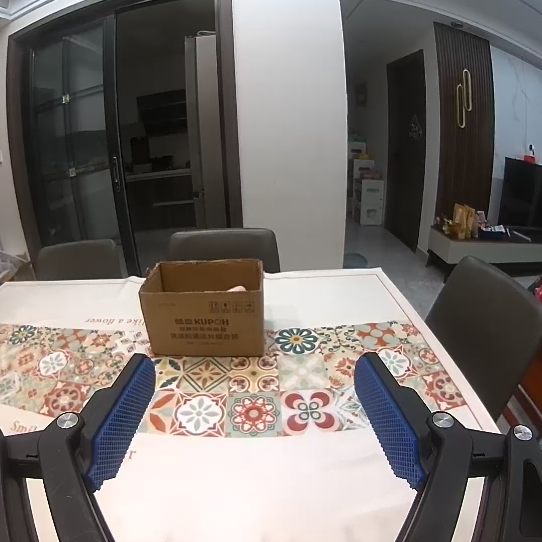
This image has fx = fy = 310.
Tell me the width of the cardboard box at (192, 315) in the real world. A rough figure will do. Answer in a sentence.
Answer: I'd put it at 23 centimetres.
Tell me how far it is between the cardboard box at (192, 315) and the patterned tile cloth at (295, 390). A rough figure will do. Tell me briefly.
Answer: Straight line: 23 centimetres.
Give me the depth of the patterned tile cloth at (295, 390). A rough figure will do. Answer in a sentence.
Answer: The camera is 51 centimetres from the patterned tile cloth at (295, 390).
